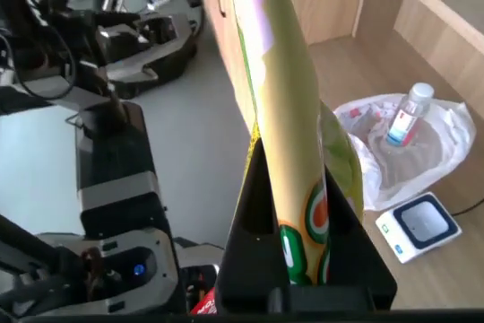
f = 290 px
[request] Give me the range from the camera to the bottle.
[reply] About 558 millimetres from the camera.
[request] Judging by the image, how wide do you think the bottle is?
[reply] About 41 millimetres.
